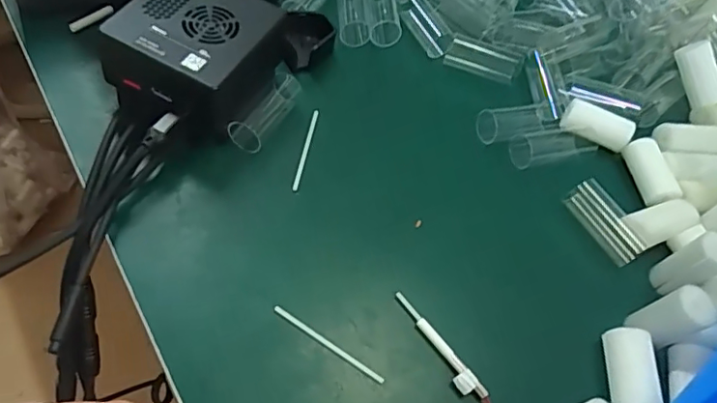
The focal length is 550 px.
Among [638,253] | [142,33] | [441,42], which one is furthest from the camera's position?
[441,42]

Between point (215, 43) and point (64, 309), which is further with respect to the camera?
point (215, 43)

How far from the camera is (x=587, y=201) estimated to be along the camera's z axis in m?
0.333

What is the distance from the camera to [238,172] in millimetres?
298

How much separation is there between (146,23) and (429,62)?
0.633 ft

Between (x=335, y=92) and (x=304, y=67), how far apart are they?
2.6 centimetres

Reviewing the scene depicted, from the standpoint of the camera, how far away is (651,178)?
0.346 meters

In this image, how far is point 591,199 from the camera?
0.332 m

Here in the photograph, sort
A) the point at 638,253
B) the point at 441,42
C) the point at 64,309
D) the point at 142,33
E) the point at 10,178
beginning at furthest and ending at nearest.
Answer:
the point at 10,178 → the point at 441,42 → the point at 638,253 → the point at 142,33 → the point at 64,309

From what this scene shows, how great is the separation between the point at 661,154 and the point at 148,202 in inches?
12.03

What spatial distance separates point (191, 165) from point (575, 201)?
224 mm

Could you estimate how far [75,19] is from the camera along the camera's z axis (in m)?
0.324

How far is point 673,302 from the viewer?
27.3 centimetres

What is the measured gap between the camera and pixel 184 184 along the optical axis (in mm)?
288

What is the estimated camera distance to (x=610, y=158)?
0.358 metres

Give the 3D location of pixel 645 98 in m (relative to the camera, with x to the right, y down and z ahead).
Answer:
(0.192, -0.070, 0.391)

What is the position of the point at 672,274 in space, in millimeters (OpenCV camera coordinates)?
(164, 39, 304)

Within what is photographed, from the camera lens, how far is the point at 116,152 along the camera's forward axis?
0.922 feet

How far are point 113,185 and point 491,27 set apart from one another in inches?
11.04

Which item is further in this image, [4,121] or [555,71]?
[4,121]

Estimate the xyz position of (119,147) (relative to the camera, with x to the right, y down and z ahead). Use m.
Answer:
(-0.129, -0.029, 0.282)

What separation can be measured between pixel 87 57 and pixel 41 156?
806 mm

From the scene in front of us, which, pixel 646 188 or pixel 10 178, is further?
pixel 10 178
